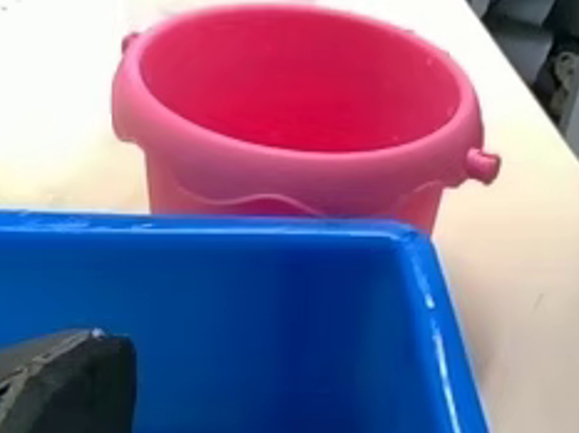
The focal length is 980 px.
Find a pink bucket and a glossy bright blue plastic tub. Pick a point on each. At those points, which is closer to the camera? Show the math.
Pink bucket: at (277, 108), depth ≈ 34.3 cm
Glossy bright blue plastic tub: at (299, 352), depth ≈ 25.3 cm
Depths: 25.3 < 34.3
Answer: glossy bright blue plastic tub
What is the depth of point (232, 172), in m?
0.256
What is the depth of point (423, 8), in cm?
60.3
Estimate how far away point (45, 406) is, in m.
0.071
